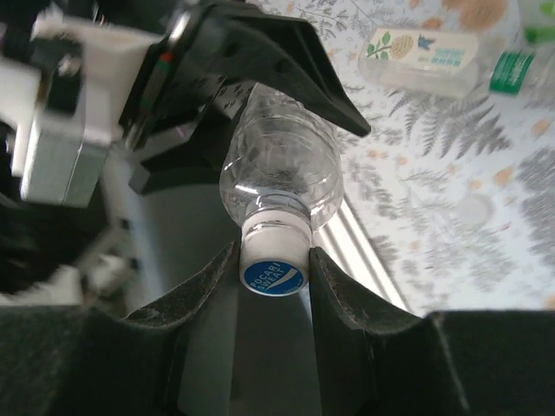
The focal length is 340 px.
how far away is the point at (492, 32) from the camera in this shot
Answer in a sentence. The point at (492, 32) is at a depth of 38.1 cm.
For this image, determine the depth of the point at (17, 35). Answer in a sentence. From the lens, the point at (17, 35) is about 10.6 cm away.
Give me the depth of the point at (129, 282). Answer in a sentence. Seen from the camera, the point at (129, 282) lies at a depth of 81.4 cm.
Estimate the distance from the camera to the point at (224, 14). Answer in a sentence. The point at (224, 14) has a depth from the camera of 13.0 cm.
